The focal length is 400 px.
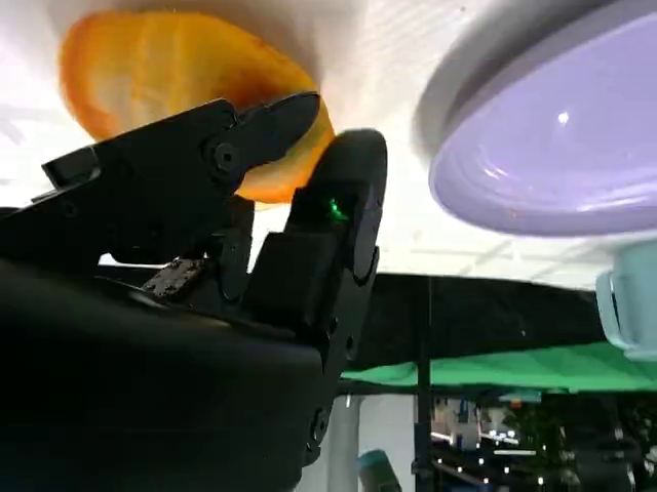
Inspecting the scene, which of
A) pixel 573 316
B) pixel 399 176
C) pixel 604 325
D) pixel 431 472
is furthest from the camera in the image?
pixel 573 316

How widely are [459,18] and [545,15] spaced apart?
2.9 centimetres

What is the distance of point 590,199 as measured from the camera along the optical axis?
250 millimetres

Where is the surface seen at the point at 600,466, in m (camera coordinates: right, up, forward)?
(1.245, -1.004, 1.830)

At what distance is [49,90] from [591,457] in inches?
93.88

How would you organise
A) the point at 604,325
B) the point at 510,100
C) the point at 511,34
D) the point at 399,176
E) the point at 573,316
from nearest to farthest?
the point at 511,34
the point at 510,100
the point at 399,176
the point at 604,325
the point at 573,316

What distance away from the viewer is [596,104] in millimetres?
174

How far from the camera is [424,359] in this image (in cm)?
77.5

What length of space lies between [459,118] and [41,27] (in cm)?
16.4

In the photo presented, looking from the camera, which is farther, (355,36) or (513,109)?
(513,109)

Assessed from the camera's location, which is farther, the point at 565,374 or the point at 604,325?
the point at 565,374

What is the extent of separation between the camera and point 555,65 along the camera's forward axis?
0.118 meters

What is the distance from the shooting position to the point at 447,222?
12.68 inches

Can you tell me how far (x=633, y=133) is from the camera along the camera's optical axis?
0.192m

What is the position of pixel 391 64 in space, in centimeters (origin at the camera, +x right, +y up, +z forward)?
(2.5, 7.5, 16.1)

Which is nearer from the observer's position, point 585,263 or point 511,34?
point 511,34

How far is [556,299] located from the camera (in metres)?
0.845

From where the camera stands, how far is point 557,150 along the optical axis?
20.8cm

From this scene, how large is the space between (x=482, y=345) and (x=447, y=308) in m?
0.104

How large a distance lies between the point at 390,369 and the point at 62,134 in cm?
68.8

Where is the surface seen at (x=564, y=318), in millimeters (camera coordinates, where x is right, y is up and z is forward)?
(493, -145, 838)

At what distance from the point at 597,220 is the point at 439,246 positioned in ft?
0.460

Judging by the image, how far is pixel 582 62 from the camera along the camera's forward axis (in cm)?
15.1
